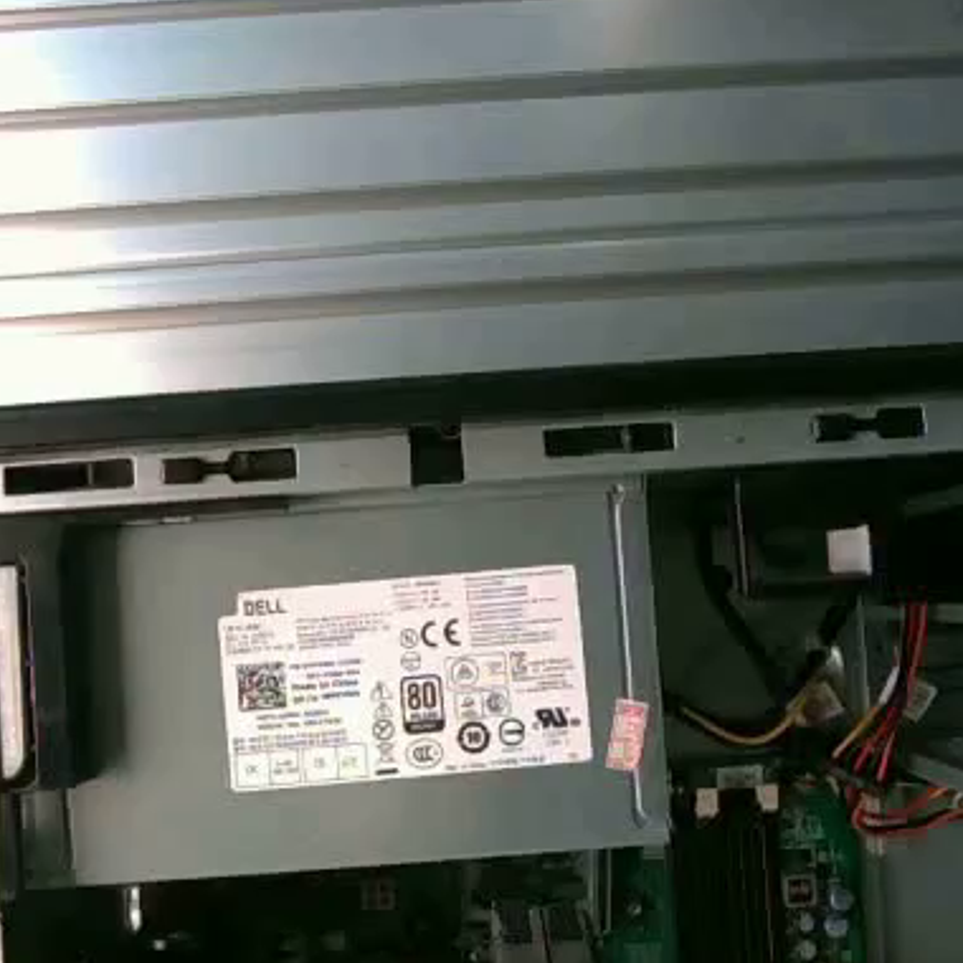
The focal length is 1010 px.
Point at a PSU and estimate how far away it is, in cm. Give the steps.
Position in the image: (358, 698)
Edge pixels: (89, 701), (656, 660)
Size in pixels = sqrt((656 - 89)^2 + (701 - 660)^2) = 568 px
Real size ≈ 12.2 cm
Distance = focal length * real size / size in pixels = 1010 * 12.2 / 568 = 21.7 cm
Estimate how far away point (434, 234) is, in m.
0.380
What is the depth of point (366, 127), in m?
0.381
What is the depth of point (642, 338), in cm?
37.9
